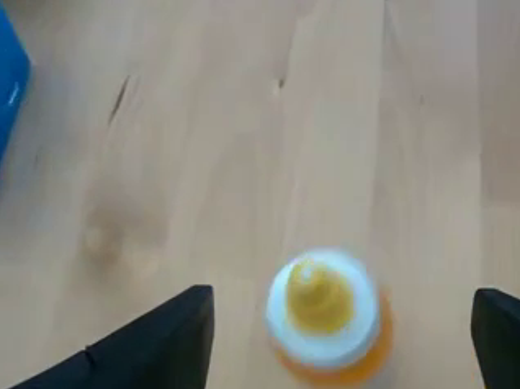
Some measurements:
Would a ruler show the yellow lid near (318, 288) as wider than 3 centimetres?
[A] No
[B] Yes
A
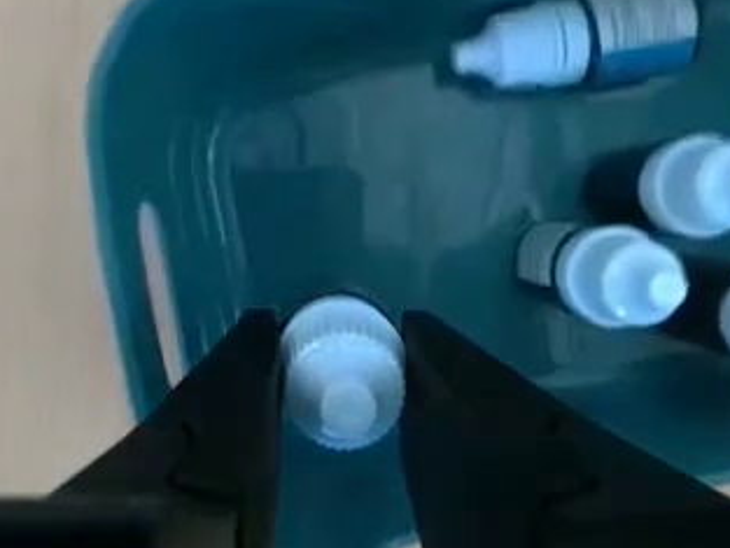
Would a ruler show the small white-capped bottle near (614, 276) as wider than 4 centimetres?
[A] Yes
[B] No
B
